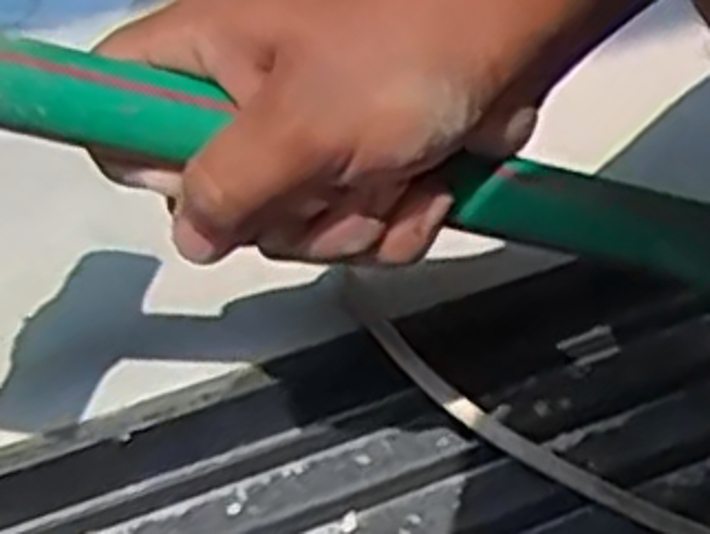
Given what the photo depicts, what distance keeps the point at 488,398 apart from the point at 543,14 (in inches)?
8.65

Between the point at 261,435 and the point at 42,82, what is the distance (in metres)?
0.212

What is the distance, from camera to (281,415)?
0.513m

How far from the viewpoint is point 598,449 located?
0.503m

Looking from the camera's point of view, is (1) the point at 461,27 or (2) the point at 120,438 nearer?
(1) the point at 461,27

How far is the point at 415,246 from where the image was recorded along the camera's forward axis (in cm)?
37.3

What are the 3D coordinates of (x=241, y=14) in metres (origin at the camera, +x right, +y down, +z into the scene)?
(-0.030, -0.067, 0.350)

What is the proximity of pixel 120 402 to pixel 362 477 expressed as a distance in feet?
0.304

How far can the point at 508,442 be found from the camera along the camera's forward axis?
486mm

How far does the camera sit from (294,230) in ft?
1.196

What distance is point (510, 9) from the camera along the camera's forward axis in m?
0.345

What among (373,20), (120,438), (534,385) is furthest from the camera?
(534,385)

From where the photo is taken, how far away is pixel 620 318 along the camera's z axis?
22.02 inches

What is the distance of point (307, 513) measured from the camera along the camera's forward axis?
472 mm

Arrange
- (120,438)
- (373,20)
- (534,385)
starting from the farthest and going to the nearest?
1. (534,385)
2. (120,438)
3. (373,20)

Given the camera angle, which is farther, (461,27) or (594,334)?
(594,334)

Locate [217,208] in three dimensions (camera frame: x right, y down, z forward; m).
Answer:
(-0.036, -0.015, 0.343)

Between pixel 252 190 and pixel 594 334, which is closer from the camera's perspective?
pixel 252 190

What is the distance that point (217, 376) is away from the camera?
49.9 cm

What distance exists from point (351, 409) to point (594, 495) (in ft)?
0.322

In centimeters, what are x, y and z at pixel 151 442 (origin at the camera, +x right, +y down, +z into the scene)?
(-7.5, 6.4, 49.0)

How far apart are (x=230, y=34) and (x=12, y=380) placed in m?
0.204

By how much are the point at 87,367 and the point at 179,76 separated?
0.183m
